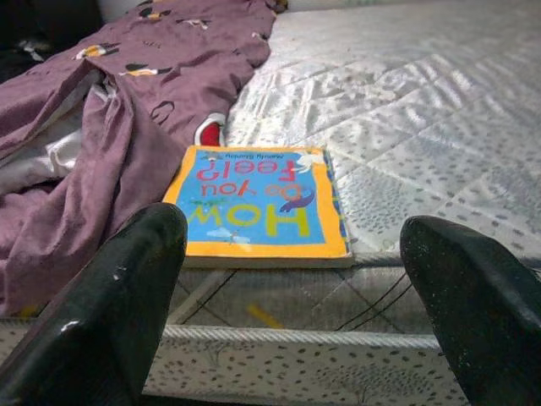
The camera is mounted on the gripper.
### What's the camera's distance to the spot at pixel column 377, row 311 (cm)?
26.9

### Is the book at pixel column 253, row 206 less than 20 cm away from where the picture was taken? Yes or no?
no

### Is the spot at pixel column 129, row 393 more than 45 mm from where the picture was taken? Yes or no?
yes

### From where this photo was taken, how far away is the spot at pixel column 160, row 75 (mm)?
688

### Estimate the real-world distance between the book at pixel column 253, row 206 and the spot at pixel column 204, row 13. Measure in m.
1.100

